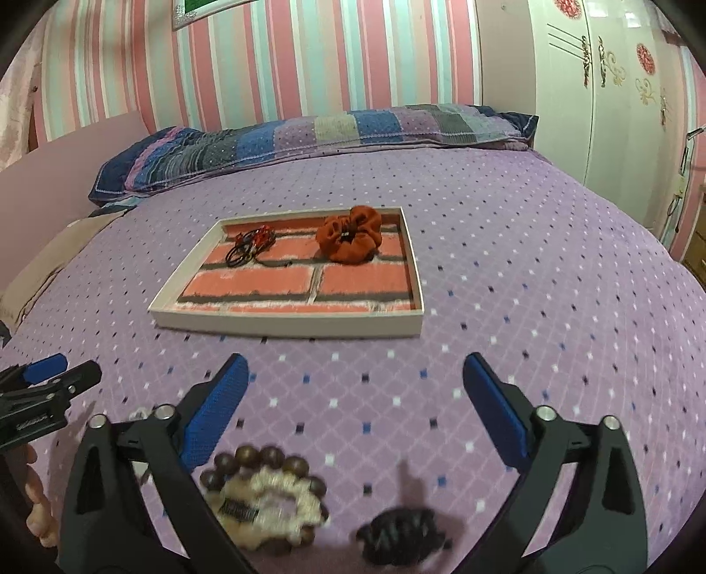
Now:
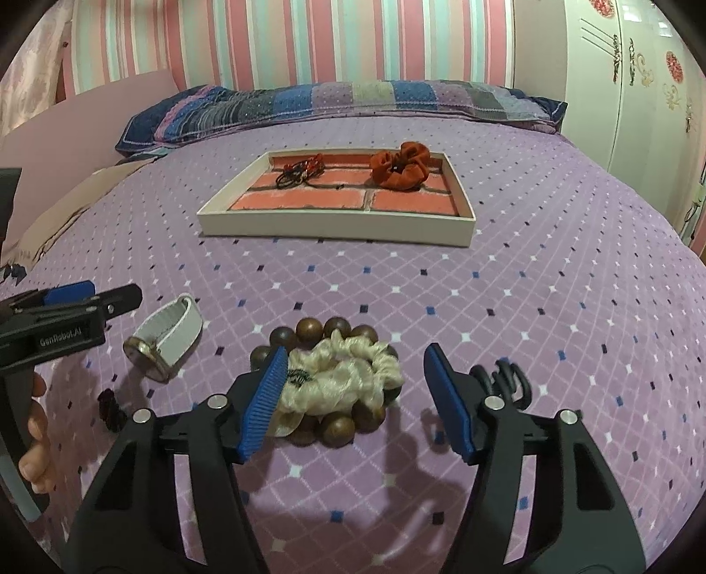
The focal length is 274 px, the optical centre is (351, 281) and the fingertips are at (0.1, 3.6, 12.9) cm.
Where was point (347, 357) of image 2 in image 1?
[275, 494]
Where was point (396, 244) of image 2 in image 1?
[338, 342]
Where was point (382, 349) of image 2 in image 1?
[306, 488]
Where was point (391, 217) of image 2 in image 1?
[330, 318]
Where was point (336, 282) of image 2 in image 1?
[275, 395]
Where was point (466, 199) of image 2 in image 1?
[417, 279]
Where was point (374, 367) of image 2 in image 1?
[297, 506]
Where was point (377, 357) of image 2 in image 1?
[301, 497]
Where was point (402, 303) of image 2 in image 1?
[338, 420]
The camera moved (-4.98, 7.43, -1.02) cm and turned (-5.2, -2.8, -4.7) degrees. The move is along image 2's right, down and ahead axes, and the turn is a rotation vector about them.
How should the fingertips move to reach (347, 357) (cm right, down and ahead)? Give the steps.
In image 1: (275, 494)
Lens distortion: too large to triangulate
Depth by eye ~ 15.2 cm
Right of the camera ~ -0.2 cm
Down from the camera ~ 4.4 cm
From the fingertips = (right, down, depth) - fingertips = (-0.2, 4.4, 15.2) - (0.1, 3.6, 12.9) = (-0.3, 0.8, 2.3) cm
If I closed now, would that point be between the fingertips? no
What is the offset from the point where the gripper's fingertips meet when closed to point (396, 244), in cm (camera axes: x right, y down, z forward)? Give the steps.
In image 1: (338, 342)
Lens distortion: small
Corrected for the turn = (338, 342) rotated by (5.2, 2.8, 4.7) degrees = (348, 316)
Shift in y = 316 - 244 = 72 px
Pixels from centre = 316 - 281 = 35 px
Depth = (focal length * move down - pixels from centre * move ahead) / shift = (274 * 7.43 - 35 * (-1.02)) / 72 = (2035.82 - (-35.7)) / 72 = 2071.52 / 72 = 28.8 cm
Right of the camera = (x - centre x) * depth / focal length = (396 - 351) * 28.8 / 274 = 4.7 cm
Down from the camera = (y - centre y) * depth / focal length = (244 - 281) * 28.8 / 274 = -3.9 cm
From the fingertips = (right, down, depth) - fingertips = (4.7, -3.9, 28.8) - (0.1, 3.6, 12.9) = (4.6, -7.5, 15.9) cm
If I closed now, would that point be between the fingertips? no
